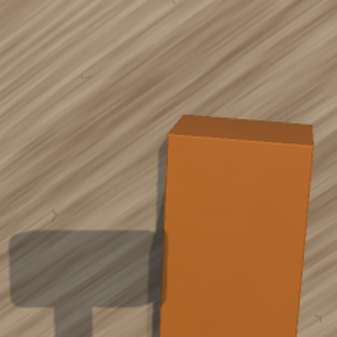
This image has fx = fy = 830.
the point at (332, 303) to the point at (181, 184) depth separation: 5.2 centimetres
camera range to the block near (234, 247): 32.5 centimetres
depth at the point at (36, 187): 38.3 centimetres
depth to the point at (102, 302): 39.1 centimetres
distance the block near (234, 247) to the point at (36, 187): 10.4 centimetres
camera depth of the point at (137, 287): 38.7 centimetres
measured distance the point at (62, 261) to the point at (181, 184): 9.3 centimetres
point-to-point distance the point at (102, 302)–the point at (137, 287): 1.8 centimetres
